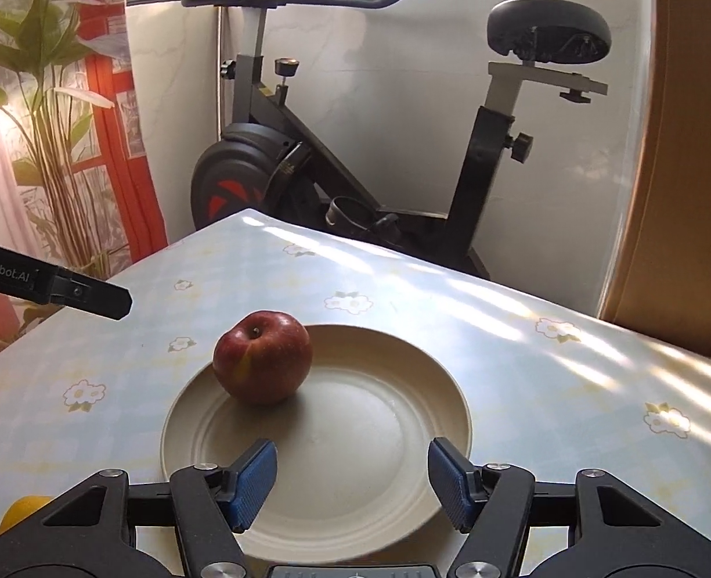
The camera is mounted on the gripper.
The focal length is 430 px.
Along the viewing direction, how far away is the spot at pixel (112, 142), in inches? Tell me briefly.
I'd estimate 29.1 inches.
For this image, is the camera closer to the leafy plant seen at (40, 112) or not, when compared with the spot at pixel (177, 449)? Yes or no?
no
Estimate how far the flowered tablecloth seen at (603, 392) lies from the cream plate seen at (382, 433) in the physical scene. Give it in inches. Tell me briefly.
Just about 7.2 inches.
Pick the farther one: the exercise bike seen at (324, 159) or the flowered tablecloth seen at (603, 392). Tell me briefly.
The exercise bike is deeper.
Is the spot at pixel (700, 496) nearer to the camera than the spot at pixel (380, 120), or the other way round? Tell me briefly.
It looks like the spot at pixel (700, 496) is nearer.
is the spot at pixel (263, 530) nearer to camera compared to the red apple seen at (263, 365)
Yes or no?
yes
Please compare the spot at pixel (343, 441) and the spot at pixel (416, 124) and say which is nearer to the camera. Tell me briefly.
The spot at pixel (343, 441) is closer to the camera.
what depth is the cream plate seen at (382, 433) at
Give it in inches. Tell me briefly.
Approximately 10.8 inches.
